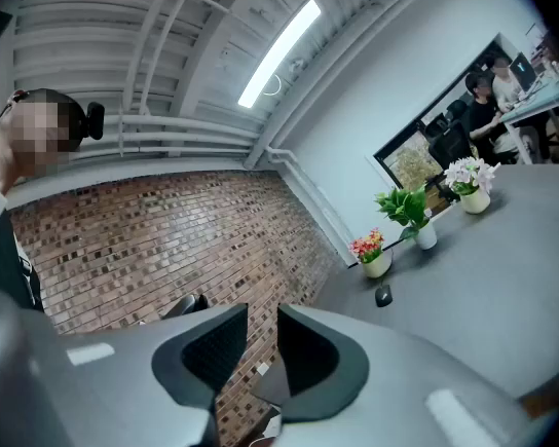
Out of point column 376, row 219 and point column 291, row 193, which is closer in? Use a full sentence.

Of point column 376, row 219 and point column 291, row 193, the camera is closer to point column 376, row 219.

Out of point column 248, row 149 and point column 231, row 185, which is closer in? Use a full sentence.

Of point column 248, row 149 and point column 231, row 185, the camera is closer to point column 231, row 185.

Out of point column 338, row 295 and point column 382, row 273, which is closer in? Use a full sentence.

Of point column 338, row 295 and point column 382, row 273, the camera is closer to point column 382, row 273.

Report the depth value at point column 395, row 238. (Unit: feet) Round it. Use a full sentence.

The camera sees point column 395, row 238 at a depth of 7 feet.

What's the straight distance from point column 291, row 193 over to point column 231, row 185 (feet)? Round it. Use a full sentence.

Point column 291, row 193 and point column 231, row 185 are 4 feet apart.

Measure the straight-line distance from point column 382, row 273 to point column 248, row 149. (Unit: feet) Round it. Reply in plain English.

Straight-line distance, point column 382, row 273 to point column 248, row 149: 8 feet.

